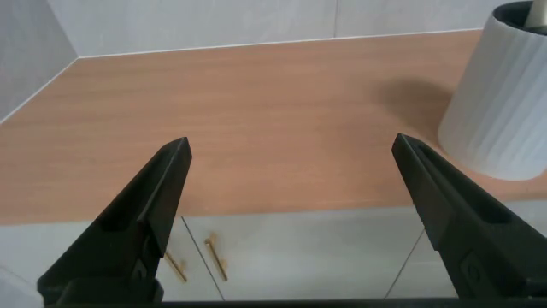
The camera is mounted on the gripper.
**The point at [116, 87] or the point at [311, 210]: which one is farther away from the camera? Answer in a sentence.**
Between the point at [116, 87] and the point at [311, 210], the more distant from the lens is the point at [116, 87].

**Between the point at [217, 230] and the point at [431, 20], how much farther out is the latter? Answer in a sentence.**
The depth gap between the point at [217, 230] and the farther point at [431, 20] is 14.5 inches.

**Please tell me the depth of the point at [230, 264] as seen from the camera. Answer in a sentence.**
In this image, the depth of the point at [230, 264] is roughly 21.3 inches.

